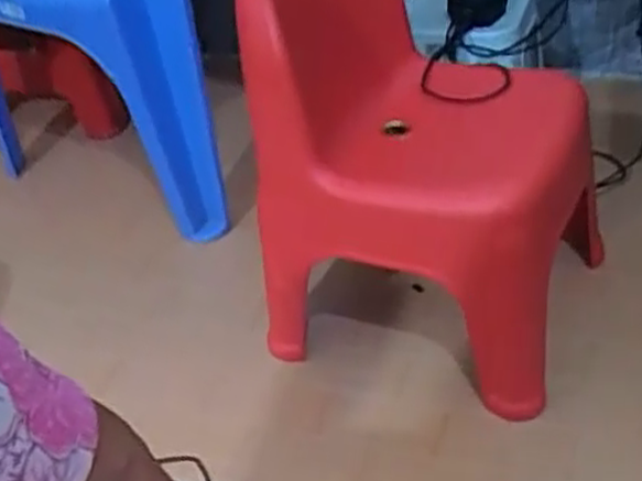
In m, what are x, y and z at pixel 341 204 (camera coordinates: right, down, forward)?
(0.026, -0.043, 1.016)

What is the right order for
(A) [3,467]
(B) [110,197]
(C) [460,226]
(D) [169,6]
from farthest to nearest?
(B) [110,197] → (D) [169,6] → (C) [460,226] → (A) [3,467]

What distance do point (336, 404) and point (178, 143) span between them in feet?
1.60

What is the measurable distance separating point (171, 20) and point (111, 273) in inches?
22.03

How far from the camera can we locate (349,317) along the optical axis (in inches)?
49.46

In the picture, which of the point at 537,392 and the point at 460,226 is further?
the point at 537,392

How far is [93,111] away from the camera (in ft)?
5.50

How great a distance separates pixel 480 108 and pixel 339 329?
381 mm

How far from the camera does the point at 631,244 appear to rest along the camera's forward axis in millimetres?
1415

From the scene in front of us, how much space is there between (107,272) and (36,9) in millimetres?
534

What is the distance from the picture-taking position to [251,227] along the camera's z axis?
130.0cm

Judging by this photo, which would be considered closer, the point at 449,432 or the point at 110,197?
the point at 449,432

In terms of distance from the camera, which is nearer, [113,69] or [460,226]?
[460,226]

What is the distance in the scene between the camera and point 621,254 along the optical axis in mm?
1396

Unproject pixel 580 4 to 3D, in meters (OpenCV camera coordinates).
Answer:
(0.523, -0.473, 1.691)

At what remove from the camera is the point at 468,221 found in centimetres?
93.6

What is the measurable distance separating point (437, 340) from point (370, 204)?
28.1 cm

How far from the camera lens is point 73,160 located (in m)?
1.66

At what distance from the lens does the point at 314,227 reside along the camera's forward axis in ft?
3.52

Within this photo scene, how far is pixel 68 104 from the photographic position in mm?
1702

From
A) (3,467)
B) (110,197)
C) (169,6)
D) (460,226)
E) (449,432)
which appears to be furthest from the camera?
(110,197)

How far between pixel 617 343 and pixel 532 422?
0.19m

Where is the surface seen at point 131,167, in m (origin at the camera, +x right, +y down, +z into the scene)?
(-0.335, -0.127, 1.565)
